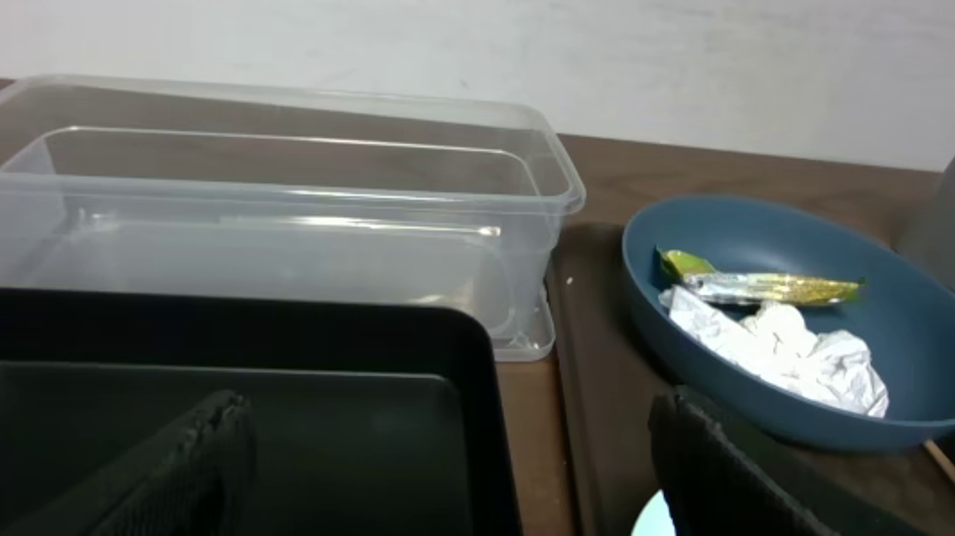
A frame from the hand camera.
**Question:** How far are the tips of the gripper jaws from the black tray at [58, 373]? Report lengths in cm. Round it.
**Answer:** About 28 cm

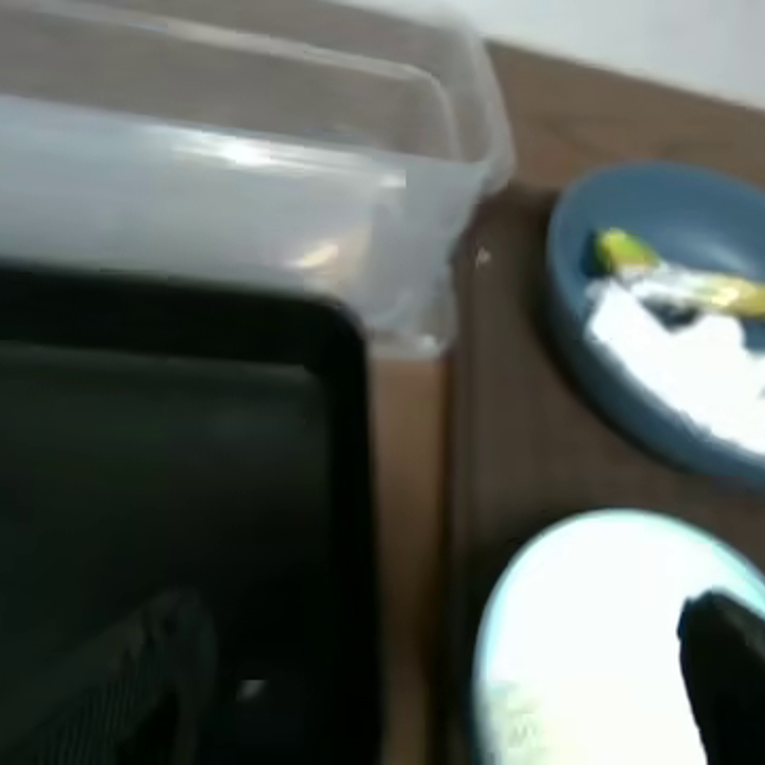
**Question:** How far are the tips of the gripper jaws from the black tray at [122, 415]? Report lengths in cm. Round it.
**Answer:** About 22 cm

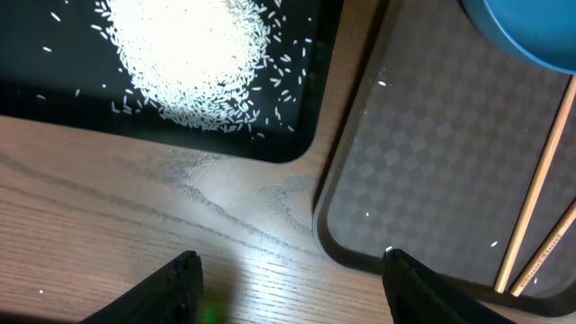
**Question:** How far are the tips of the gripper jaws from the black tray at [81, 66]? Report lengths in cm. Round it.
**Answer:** About 23 cm

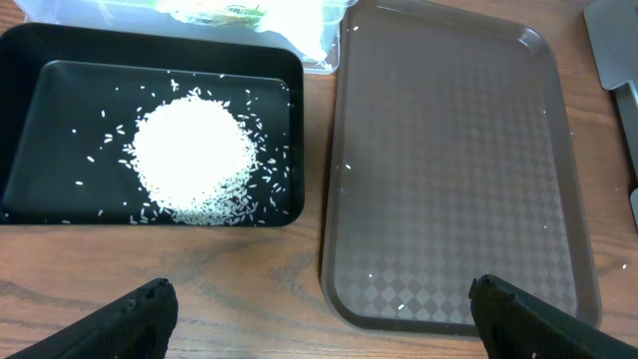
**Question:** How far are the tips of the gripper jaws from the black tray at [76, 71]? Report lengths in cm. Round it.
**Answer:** About 37 cm

